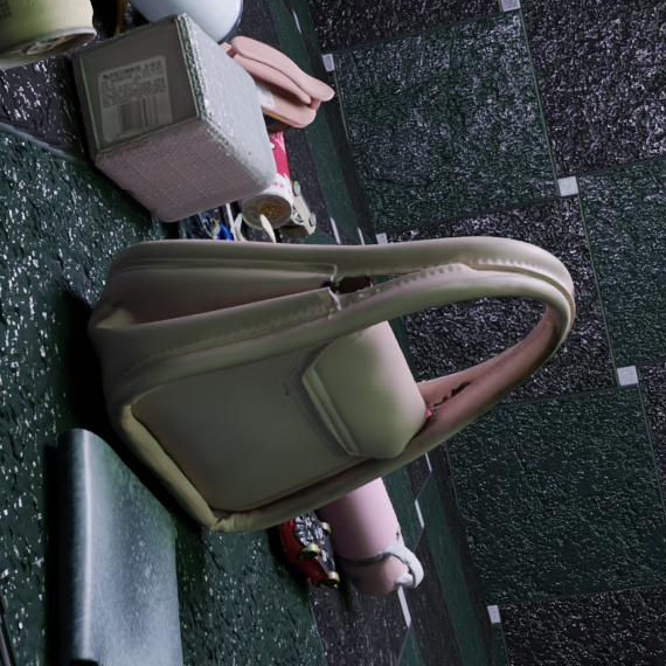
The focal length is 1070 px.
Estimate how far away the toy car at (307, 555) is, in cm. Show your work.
Edge pixels: (300, 515), (321, 588)
Real span ~ 5.7 cm
Apparent span = sqrt((321 - 300)**2 + (588 - 515)**2) = 76 px
Depth = focal length * real span / apparent span = 1070 * 5.7 / 76 = 80.2 cm
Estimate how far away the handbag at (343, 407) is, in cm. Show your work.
Edge pixels: (88, 322), (574, 322)
Real span ~ 25.1 cm
Apparent span = 574 - 88 = 486 px
Depth = focal length * real span / apparent span = 1070 * 25.1 / 486 = 55.3 cm
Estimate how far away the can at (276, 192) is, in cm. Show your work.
Edge pixels: (270, 133), (273, 230)
Real span ~ 9.6 cm
Apparent span = sqrt((273 - 270)**2 + (230 - 133)**2) = 97 px
Depth = focal length * real span / apparent span = 1070 * 9.6 / 97 = 105.9 cm
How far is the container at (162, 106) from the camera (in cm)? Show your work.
Edge pixels: (143, 25), (202, 212)
Real span ~ 12.2 cm
Apparent span = sqrt((202 - 143)**2 + (212 - 25)**2) = 196 px
Depth = focal length * real span / apparent span = 1070 * 12.2 / 196 = 66.6 cm
